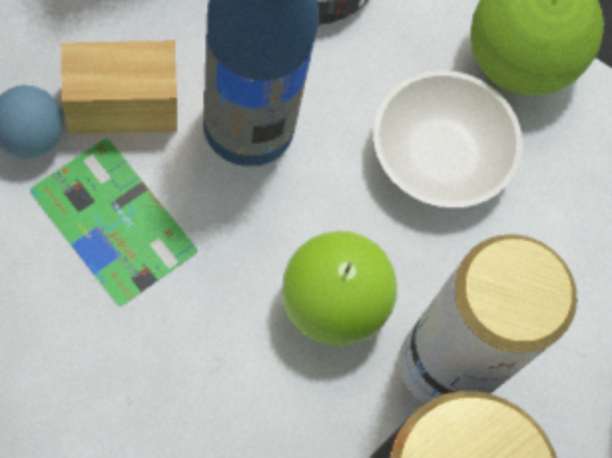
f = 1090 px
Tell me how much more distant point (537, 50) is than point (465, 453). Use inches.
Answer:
5.4 inches
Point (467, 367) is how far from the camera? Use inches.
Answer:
19.5 inches
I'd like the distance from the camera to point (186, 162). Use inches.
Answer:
24.3 inches
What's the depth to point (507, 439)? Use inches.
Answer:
18.3 inches
